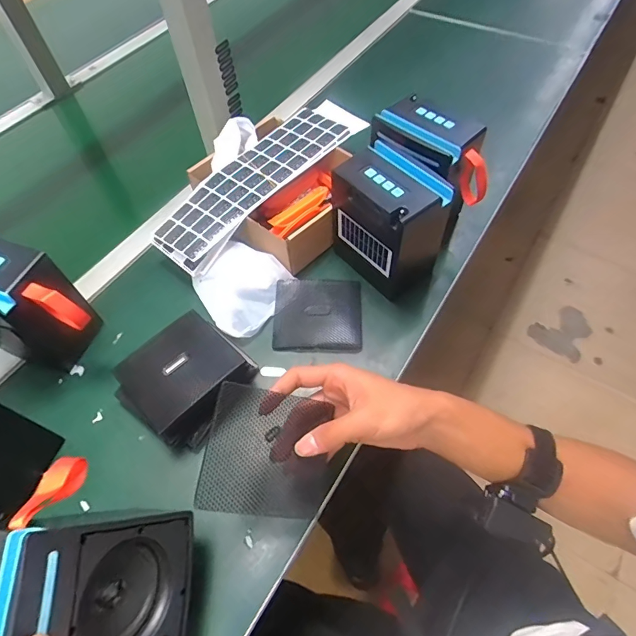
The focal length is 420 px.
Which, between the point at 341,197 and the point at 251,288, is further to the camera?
the point at 251,288

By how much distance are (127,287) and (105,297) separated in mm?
31

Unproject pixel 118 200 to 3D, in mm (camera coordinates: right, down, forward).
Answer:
(-495, -290, 1049)

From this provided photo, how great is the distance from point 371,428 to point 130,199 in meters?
0.948

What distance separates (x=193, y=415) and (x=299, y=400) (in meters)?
0.135

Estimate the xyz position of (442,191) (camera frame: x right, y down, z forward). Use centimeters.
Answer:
(13.2, -13.4, 45.0)

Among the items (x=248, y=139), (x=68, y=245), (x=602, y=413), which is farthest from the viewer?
(x=602, y=413)

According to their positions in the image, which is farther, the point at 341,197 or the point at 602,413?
the point at 602,413

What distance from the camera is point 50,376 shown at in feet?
1.659

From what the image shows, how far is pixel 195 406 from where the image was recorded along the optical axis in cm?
44.6

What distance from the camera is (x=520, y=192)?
135.5 cm

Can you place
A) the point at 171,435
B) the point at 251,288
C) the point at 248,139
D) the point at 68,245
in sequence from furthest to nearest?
the point at 68,245 > the point at 248,139 > the point at 251,288 > the point at 171,435

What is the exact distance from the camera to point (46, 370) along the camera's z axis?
51.1cm

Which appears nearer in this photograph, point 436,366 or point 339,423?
point 339,423

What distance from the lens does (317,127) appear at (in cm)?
62.5

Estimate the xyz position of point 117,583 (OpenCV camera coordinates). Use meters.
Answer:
(-0.151, 0.200, 0.318)

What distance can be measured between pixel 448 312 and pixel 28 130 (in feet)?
3.944

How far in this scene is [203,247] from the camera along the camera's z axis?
0.518m

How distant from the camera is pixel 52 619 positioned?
25.1 cm

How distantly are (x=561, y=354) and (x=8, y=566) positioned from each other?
4.566 ft

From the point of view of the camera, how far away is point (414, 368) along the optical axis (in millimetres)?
1505

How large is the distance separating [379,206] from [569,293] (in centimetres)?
119.4

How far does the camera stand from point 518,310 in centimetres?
136.1
